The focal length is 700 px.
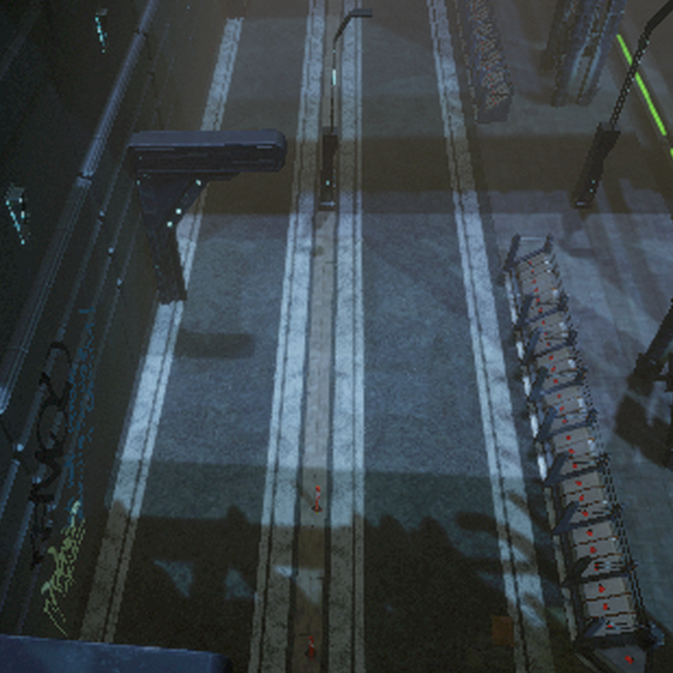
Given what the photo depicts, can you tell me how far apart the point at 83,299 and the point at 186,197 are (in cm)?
519

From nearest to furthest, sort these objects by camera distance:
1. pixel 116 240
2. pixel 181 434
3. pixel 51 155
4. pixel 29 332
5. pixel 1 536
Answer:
1. pixel 1 536
2. pixel 29 332
3. pixel 51 155
4. pixel 116 240
5. pixel 181 434

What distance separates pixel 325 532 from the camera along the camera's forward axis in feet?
49.1

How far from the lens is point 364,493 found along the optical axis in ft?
51.5

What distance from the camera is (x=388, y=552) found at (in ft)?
48.2

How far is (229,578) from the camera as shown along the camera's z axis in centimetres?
1403

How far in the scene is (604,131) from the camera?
2136 cm

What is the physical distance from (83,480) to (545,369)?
10.6 meters

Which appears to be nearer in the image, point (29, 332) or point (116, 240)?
point (29, 332)

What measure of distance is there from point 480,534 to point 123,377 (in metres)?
9.03

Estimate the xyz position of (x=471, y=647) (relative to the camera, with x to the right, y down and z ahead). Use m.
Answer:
(2.58, 6.07, 13.38)

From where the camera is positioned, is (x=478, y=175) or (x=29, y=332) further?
(x=478, y=175)

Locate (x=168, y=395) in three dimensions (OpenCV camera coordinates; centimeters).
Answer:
(-434, 154, 1744)

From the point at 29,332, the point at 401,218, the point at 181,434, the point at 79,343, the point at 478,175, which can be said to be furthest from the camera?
the point at 478,175

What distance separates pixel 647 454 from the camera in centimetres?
1686

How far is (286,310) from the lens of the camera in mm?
19747

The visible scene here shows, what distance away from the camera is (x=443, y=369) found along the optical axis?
18.4 metres

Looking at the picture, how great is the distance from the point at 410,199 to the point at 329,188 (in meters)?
2.71

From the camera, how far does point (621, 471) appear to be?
16480 mm

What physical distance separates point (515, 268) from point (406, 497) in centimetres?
819

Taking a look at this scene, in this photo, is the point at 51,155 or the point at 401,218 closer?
the point at 51,155

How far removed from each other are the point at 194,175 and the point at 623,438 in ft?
38.5

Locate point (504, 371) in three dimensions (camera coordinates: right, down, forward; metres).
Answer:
(4.07, 1.00, 18.45)
